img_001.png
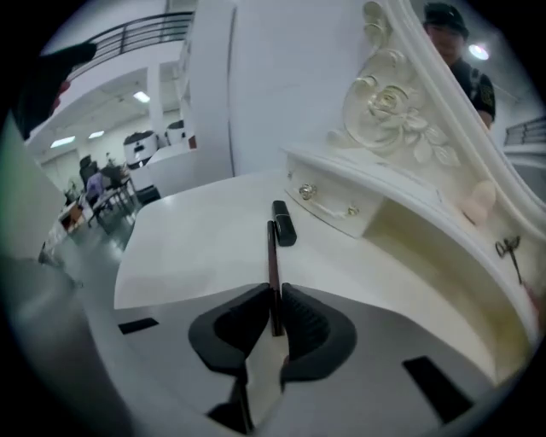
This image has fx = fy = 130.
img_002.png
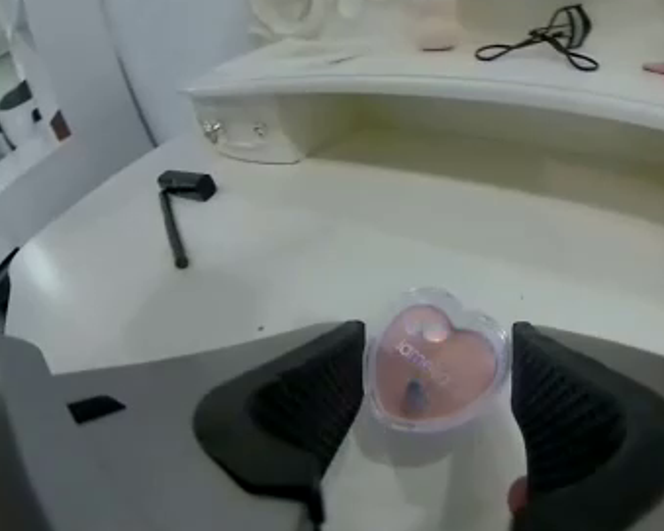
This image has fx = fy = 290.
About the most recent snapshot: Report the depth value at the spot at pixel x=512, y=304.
13.6 centimetres.

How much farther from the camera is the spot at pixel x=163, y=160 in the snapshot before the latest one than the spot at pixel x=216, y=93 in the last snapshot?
44.4 centimetres.

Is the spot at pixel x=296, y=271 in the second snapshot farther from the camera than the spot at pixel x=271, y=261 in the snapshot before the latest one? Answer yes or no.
Yes.

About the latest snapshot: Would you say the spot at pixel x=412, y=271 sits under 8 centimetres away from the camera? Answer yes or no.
No.

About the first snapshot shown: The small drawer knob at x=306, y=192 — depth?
18.1 centimetres.

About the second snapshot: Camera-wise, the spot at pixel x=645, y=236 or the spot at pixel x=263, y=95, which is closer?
The spot at pixel x=645, y=236.

